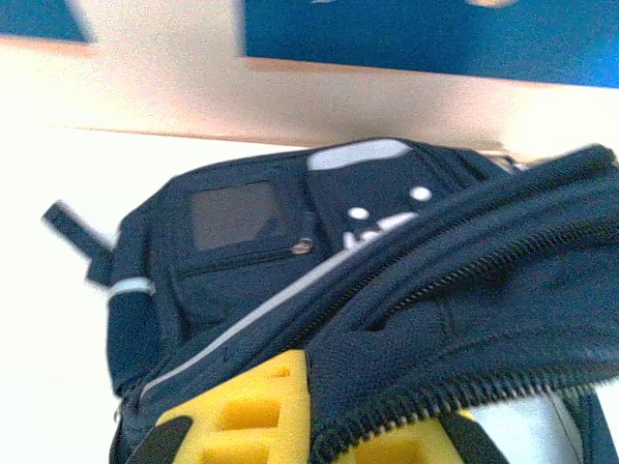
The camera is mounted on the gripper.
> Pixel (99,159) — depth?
422 millimetres.
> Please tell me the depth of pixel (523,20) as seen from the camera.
307 millimetres.
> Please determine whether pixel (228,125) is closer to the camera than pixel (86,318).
No.
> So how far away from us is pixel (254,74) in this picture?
360 millimetres.
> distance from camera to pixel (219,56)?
339 millimetres.
